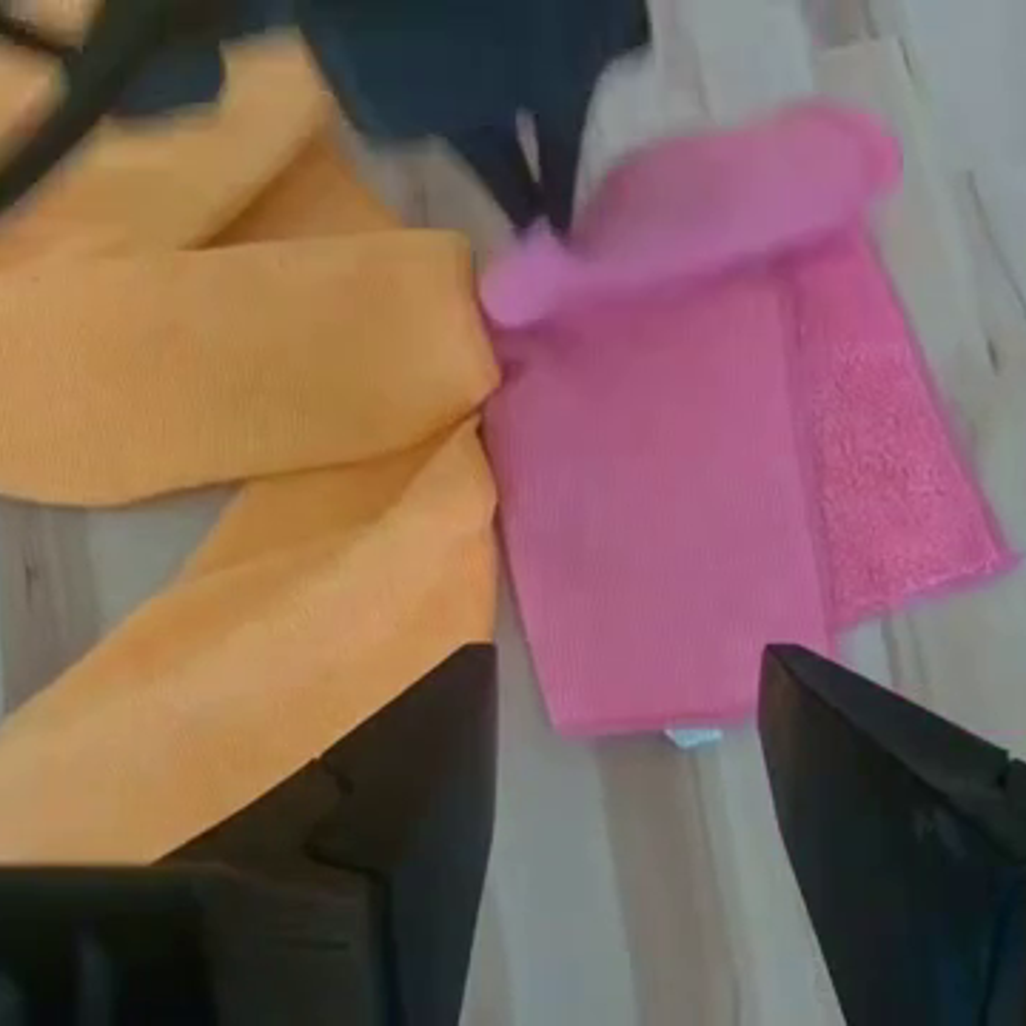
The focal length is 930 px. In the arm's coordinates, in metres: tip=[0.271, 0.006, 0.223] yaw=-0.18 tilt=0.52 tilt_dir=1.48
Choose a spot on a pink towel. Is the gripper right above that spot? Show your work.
Pink towel: at (745, 503)
Going straight down, the gripper lands at: (599, 670)
Offset right in the image ≈ 0.056 m
Offset up in the image ≈ 0.063 m
Image right, in the arm's axes = (cos(yaw), sin(yaw)) = (cos(-0.18), sin(-0.18)) = (0.984, -0.179)
Image up, in the arm's axes = (-sin(yaw), cos(yaw)) = (0.179, 0.984)
Move = offset right × image right + offset up × image up = 0.056 × (0.984, -0.179) + 0.063 × (0.179, 0.984) = (0.066, 0.052) m
Goal = tip + move = (0.271, 0.006) + (0.066, 0.052) = (0.337, 0.058) m
Distance to move = √(0.066² + 0.052²) = 0.084 m
Lined up (within 0.02 m)? 0.084 ≥ 0.02, so no
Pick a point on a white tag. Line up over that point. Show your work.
White tag: at (688, 736)
Going straight down, the gripper lands at: (599, 670)
Offset right in the image ≈ 0.033 m
Offset up in the image ≈ -0.024 m
Image right, in the arm's axes = (cos(yaw), sin(yaw)) = (cos(-0.18), sin(-0.18)) = (0.984, -0.179)
Image up, in the arm's axes = (-sin(yaw), cos(yaw)) = (0.179, 0.984)
Move = offset right × image right + offset up × image up = 0.033 × (0.984, -0.179) + (-0.024) × (0.179, 0.984) = (0.028, -0.030) m
Goal = tip + move = (0.271, 0.006) + (0.028, -0.030) = (0.299, -0.024) m
Distance to move = √(0.028² + (-0.030)²) = 0.041 m
Already lined up (within 0.02 m)? 0.041 ≥ 0.02, so no
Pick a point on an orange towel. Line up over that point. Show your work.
Orange towel: at (192, 329)
Going straight down, the gripper lands at: (599, 670)
Offset right in the image ≈ -0.154 m
Offset up in the image ≈ 0.127 m
Image right, in the arm's axes = (cos(yaw), sin(yaw)) = (cos(-0.18), sin(-0.18)) = (0.984, -0.179)
Image up, in the arm's axes = (-sin(yaw), cos(yaw)) = (0.179, 0.984)
Move = offset right × image right + offset up × image up = -0.154 × (0.984, -0.179) + 0.127 × (0.179, 0.984) = (-0.129, 0.153) m
Goal = tip + move = (0.271, 0.006) + (-0.129, 0.153) = (0.142, 0.159) m
Distance to move = √((-0.129)² + 0.153²) = 0.200 m
Already lined up (within 0.02 m)? 0.200 ≥ 0.02, so no
